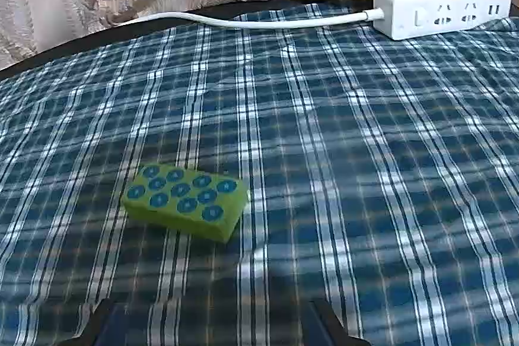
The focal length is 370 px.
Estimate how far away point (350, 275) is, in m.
0.15
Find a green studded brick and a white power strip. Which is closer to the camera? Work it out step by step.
Green studded brick: at (188, 200), depth ≈ 17.9 cm
White power strip: at (443, 12), depth ≈ 25.8 cm
Comparison: 17.9 < 25.8
Answer: green studded brick
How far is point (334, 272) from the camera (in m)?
0.15
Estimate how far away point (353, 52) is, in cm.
27.0
